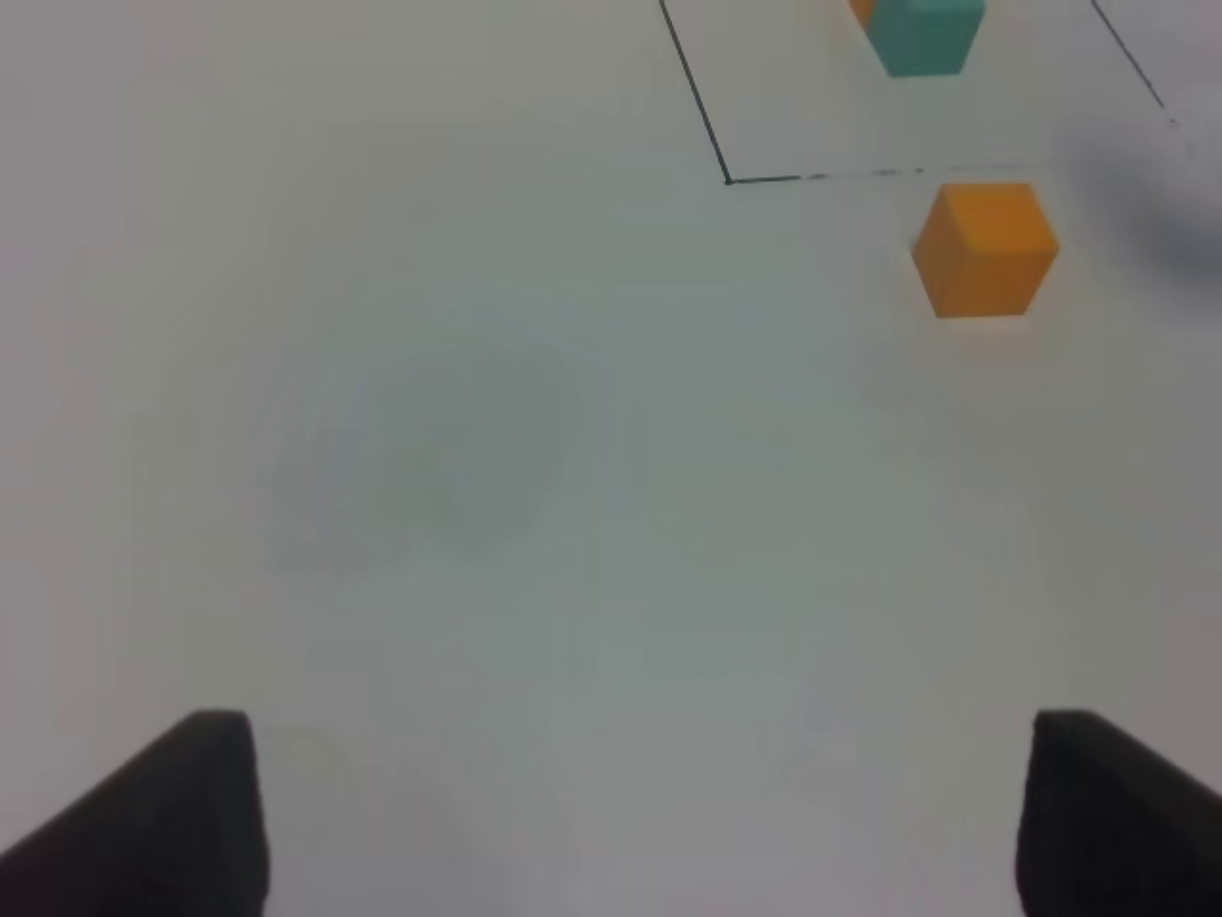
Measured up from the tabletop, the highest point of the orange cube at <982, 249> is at 4 cm.
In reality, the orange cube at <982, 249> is 6 cm wide.
